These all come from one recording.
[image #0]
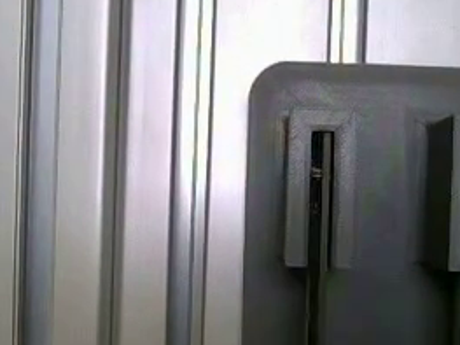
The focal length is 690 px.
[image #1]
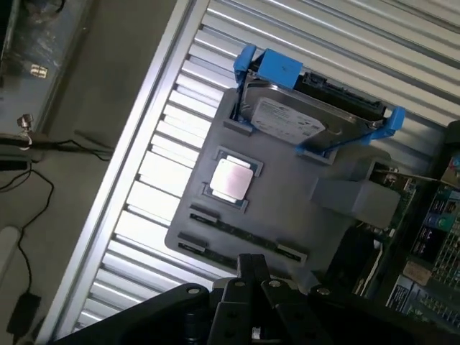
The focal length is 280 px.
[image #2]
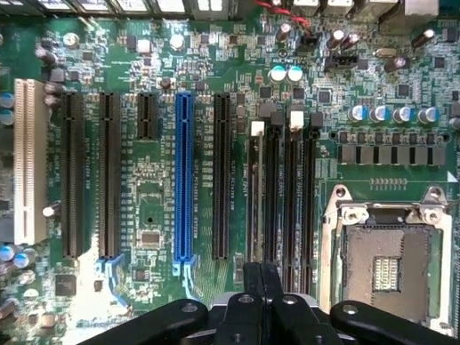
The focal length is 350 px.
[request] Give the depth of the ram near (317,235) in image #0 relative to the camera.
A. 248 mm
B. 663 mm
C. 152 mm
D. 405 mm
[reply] C
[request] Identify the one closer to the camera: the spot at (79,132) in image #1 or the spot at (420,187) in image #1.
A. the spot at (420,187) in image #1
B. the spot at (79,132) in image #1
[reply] A
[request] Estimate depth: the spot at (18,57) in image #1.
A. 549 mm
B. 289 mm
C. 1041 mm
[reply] C
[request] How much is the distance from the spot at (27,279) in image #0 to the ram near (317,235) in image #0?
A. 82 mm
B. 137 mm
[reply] A
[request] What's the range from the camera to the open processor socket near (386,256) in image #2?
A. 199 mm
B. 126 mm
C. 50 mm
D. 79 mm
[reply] A
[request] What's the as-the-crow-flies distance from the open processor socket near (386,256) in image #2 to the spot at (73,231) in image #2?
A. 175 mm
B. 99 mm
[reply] A
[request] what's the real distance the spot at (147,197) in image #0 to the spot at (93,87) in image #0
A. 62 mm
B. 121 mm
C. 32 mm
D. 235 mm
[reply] C
